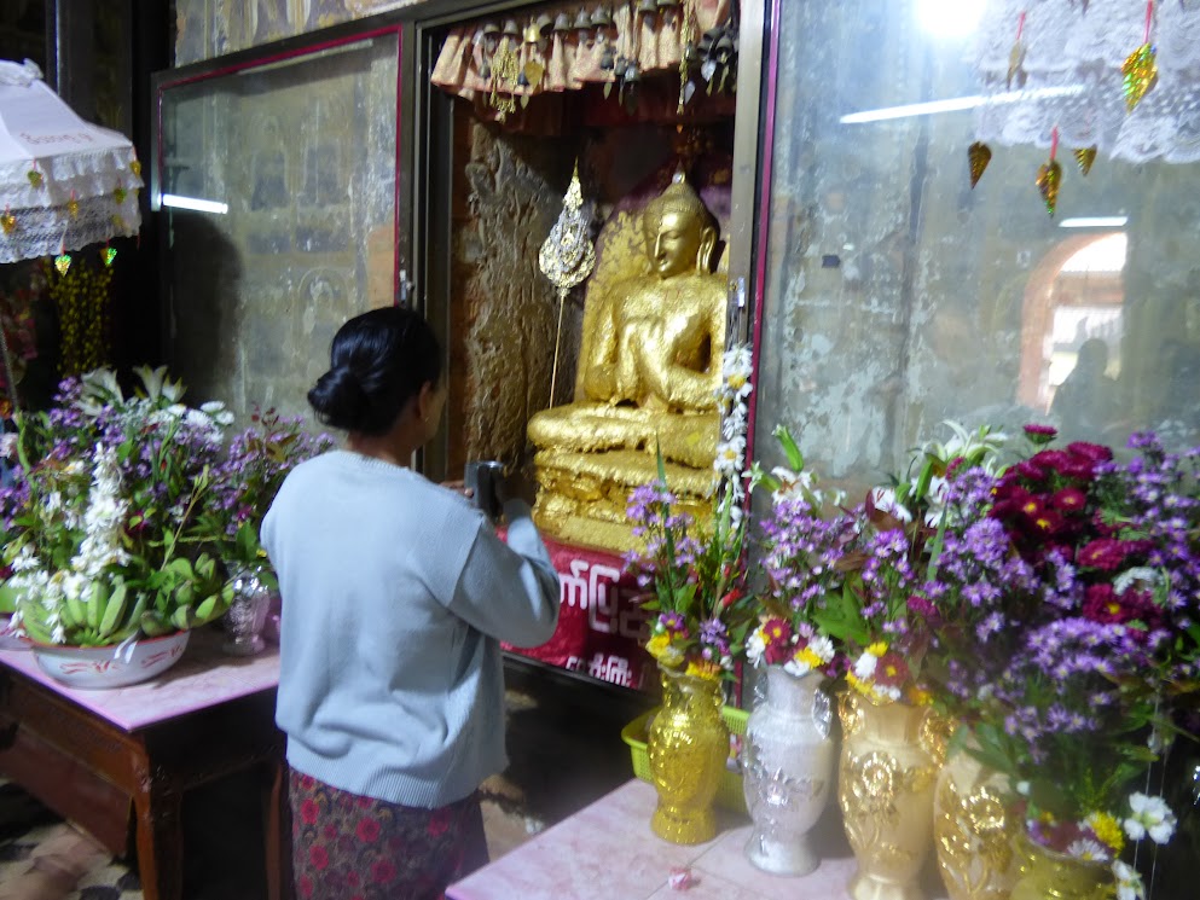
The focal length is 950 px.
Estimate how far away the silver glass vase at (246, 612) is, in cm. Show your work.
Edges: (249, 570), (239, 656)
Physical size ≈ 21.1 cm
Size in pixels = √((249 - 239)² + (656 - 570)²) = 87 px
Distance from the camera = focal length × physical size / size in pixels = 950 × 21.1 / 87 = 230.4 cm
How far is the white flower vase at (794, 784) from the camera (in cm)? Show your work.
Edges: (800, 675), (772, 874)
Physical size ≈ 31.7 cm
Size in pixels = √((800 - 772)² + (874 - 675)²) = 201 px
Distance from the camera = focal length × physical size / size in pixels = 950 × 31.7 / 201 = 149.8 cm
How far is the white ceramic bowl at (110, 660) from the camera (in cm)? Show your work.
Edges: (31, 652), (189, 639)
Physical size ≈ 34.7 cm
Size in pixels = √((189 - 31)² + (652 - 639)²) = 159 px
Distance from the camera = focal length × physical size / size in pixels = 950 × 34.7 / 159 = 207.3 cm
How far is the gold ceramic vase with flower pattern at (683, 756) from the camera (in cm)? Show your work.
Edges: (699, 677), (672, 844)
Physical size ≈ 28.8 cm
Size in pixels = √((699 - 672)² + (844 - 677)²) = 169 px
Distance from the camera = focal length × physical size / size in pixels = 950 × 28.8 / 169 = 161.9 cm
